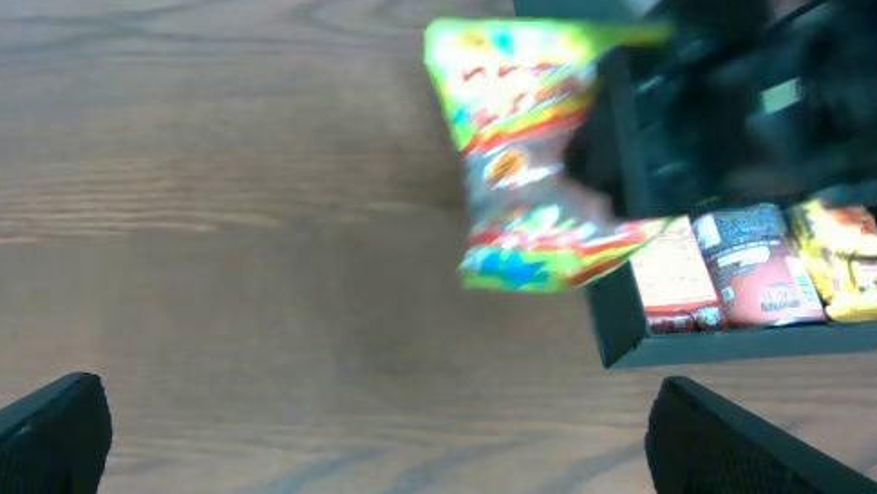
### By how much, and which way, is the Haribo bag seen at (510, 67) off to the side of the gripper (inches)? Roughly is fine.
About 3 inches right.

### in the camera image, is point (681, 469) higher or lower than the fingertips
Point (681, 469) is lower in the camera image.

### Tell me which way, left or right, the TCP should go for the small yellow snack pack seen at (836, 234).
Easy: right.

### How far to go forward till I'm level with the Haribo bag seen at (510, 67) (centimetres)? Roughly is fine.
25 centimetres along the approach axis.

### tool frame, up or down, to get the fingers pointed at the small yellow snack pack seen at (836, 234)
Move down.

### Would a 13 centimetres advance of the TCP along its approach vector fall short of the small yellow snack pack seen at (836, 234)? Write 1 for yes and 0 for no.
1

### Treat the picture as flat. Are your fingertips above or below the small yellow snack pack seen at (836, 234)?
The fingertips appear below the small yellow snack pack seen at (836, 234) in the picture.

